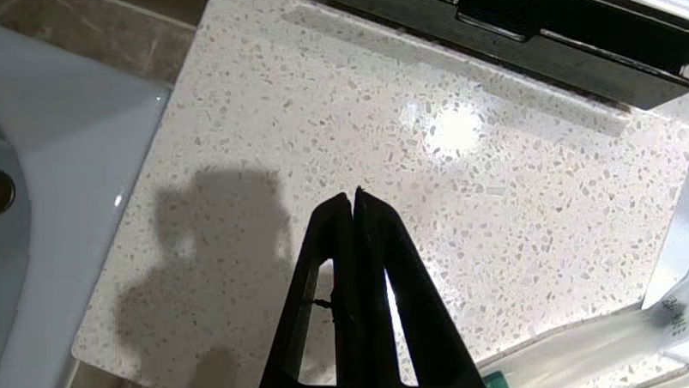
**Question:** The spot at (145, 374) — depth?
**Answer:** 325 mm

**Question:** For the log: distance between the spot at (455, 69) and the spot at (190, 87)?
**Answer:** 165 mm

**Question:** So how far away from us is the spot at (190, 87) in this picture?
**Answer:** 348 mm

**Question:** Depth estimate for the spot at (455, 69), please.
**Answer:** 360 mm

